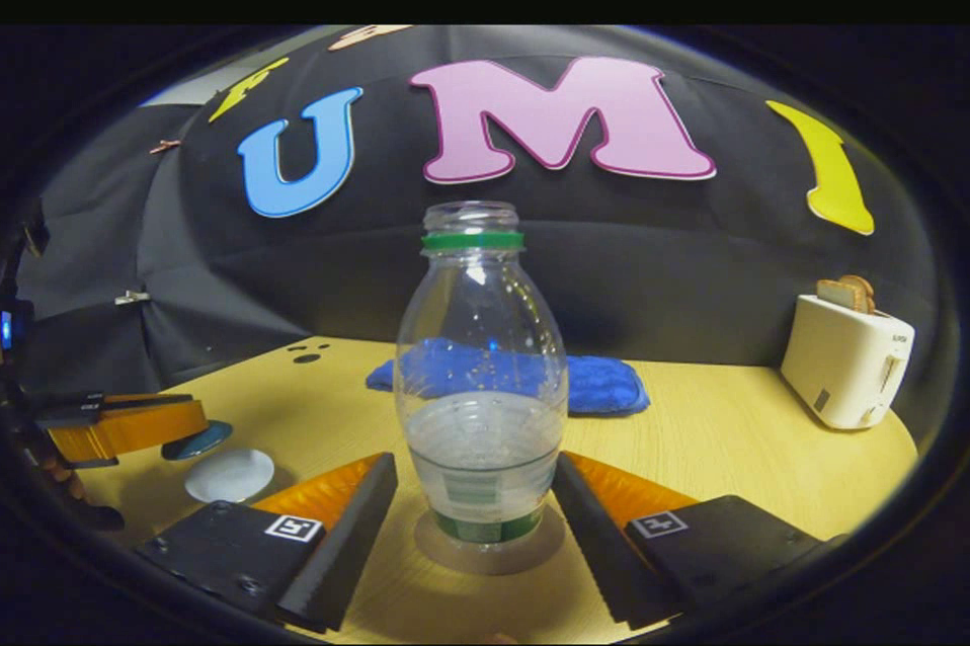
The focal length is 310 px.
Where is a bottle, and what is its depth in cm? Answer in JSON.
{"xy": [480, 367], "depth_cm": 9.5}
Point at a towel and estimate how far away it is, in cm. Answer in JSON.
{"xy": [605, 387], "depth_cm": 31.6}
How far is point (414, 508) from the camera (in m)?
0.193
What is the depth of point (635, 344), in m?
0.446
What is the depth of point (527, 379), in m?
0.098
